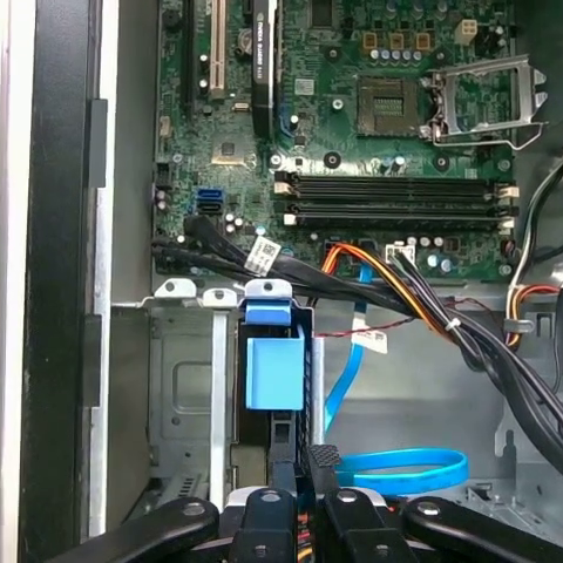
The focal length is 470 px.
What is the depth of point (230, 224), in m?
0.307
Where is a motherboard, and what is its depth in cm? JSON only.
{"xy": [303, 135], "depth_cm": 31.8}
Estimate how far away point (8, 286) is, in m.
0.331
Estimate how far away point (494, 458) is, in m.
0.326
